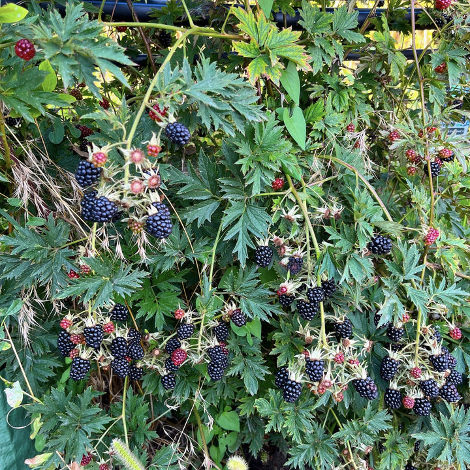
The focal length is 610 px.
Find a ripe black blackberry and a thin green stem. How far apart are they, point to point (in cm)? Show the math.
Ripe black blackberry: at (159, 222), depth ≈ 43.1 cm
Thin green stem: at (124, 410), depth ≈ 56.6 cm
Gap in the image plane ≈ 18.0 cm
Depth gap = 56.6 − 43.1 = 13.5 cm
Distance = √(gap in the image plane² + depth gap²) = √(18.0² + 13.5²) = 22.5 cm
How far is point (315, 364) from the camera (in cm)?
50.9
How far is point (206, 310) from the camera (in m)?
0.515
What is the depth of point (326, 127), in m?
0.571
